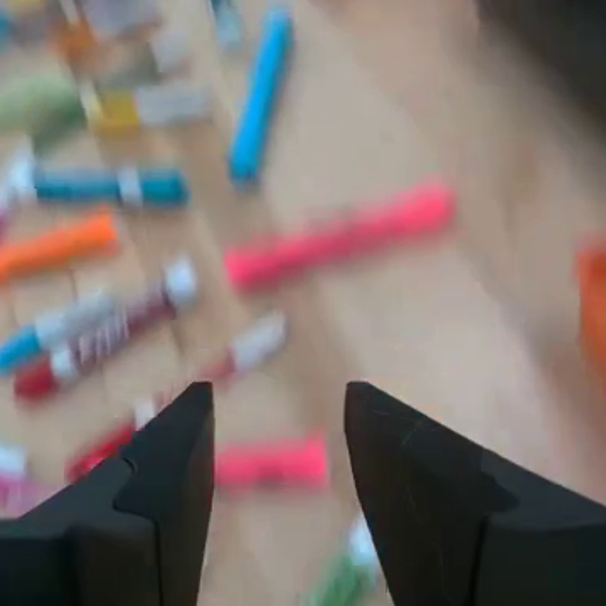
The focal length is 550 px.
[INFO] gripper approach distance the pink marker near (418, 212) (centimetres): 17.6
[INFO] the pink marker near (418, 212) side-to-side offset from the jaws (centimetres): right by 8.4
